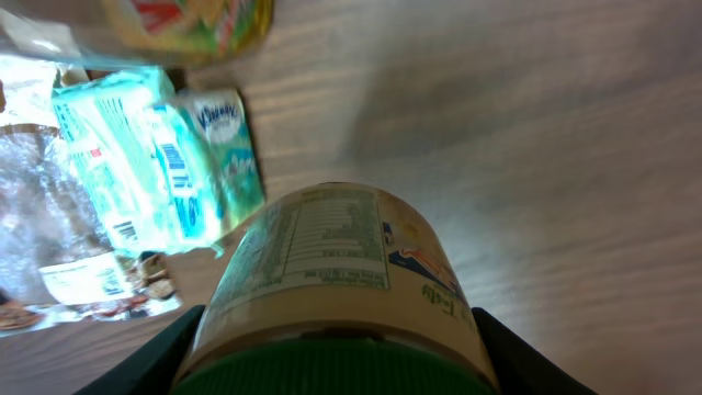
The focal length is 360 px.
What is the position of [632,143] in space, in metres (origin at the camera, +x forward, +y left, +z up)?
(0.180, -0.146, 0.027)

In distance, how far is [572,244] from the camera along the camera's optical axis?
8.17 inches

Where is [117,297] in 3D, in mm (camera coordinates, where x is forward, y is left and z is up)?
(265, 173, -77)

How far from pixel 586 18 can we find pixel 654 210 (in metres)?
0.11

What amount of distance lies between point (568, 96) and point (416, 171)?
0.280 feet

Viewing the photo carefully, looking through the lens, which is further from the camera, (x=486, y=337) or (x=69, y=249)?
(x=69, y=249)

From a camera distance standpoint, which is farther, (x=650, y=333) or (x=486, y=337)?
(x=650, y=333)

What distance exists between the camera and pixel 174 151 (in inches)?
6.90

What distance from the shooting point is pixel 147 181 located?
0.21 m

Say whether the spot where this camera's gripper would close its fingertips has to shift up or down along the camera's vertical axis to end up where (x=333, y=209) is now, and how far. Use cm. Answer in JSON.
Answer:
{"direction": "up", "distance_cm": 3.1}

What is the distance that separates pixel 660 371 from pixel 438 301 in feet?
0.85

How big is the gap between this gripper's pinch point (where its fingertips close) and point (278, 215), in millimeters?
35

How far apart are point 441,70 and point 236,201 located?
13.1 centimetres

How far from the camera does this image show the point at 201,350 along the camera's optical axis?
6.5 centimetres

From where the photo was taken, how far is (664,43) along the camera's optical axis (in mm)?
162

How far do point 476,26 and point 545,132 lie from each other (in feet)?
0.21

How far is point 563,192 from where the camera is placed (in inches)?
7.74

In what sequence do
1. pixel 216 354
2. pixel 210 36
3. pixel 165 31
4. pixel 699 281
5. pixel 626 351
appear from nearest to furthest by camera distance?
1. pixel 216 354
2. pixel 165 31
3. pixel 210 36
4. pixel 699 281
5. pixel 626 351

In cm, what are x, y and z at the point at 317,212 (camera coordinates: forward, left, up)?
(9.3, 0.8, -0.4)

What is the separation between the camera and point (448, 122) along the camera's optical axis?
0.634ft

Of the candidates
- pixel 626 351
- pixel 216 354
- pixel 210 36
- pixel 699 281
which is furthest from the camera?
pixel 626 351

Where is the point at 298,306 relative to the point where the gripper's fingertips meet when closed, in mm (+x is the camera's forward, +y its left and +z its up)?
(-29, 9, 14)

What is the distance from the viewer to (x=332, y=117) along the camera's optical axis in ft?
0.67

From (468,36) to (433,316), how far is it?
0.503 feet

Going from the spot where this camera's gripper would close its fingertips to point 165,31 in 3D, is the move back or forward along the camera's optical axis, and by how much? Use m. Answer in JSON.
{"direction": "forward", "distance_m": 0.022}

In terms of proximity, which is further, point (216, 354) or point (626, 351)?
point (626, 351)

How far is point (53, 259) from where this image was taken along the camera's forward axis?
246mm
